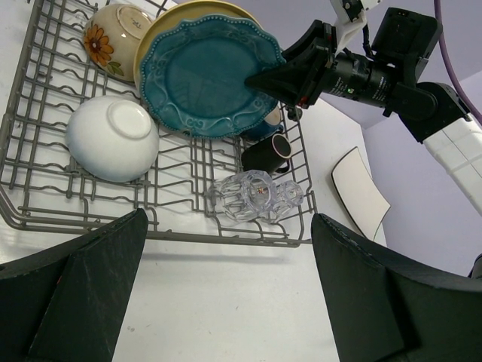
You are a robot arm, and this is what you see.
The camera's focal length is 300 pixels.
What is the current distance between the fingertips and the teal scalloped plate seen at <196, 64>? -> About 31.1 centimetres from the teal scalloped plate seen at <196, 64>.
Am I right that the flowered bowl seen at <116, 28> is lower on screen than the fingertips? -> Nope.
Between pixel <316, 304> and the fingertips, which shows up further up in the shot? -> The fingertips are further up in the shot.
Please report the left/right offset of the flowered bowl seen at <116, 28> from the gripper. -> Around 17.2 centimetres to the left.
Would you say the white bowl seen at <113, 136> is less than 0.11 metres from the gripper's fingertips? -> nope
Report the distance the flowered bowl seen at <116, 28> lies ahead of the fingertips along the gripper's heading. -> Something like 34.4 centimetres.
